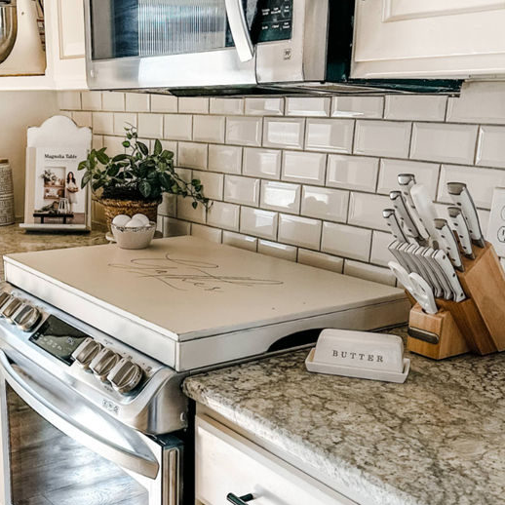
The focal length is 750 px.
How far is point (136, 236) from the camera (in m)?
1.92
